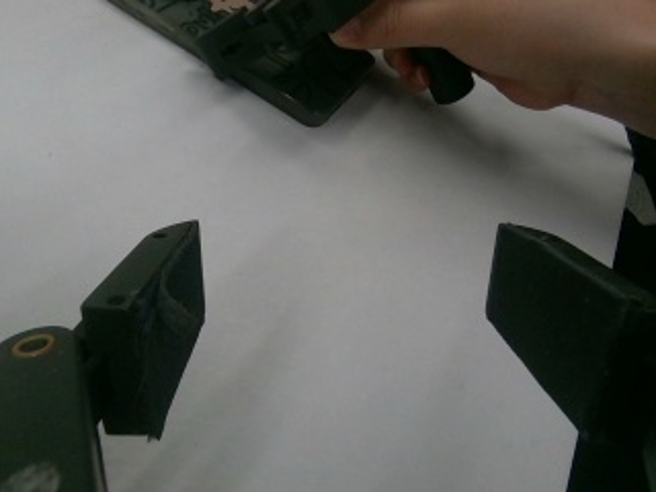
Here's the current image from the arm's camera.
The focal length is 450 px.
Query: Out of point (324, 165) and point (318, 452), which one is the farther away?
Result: point (324, 165)
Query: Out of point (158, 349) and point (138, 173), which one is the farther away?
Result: point (138, 173)
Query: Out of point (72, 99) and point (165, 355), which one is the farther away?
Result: point (72, 99)
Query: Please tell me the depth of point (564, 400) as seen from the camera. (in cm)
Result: 8.4 centimetres
